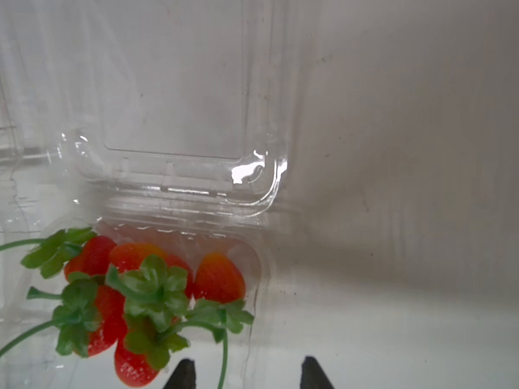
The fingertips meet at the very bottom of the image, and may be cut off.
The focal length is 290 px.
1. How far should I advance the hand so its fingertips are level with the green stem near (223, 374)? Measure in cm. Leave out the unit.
4.0
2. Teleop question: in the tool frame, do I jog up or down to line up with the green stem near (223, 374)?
down
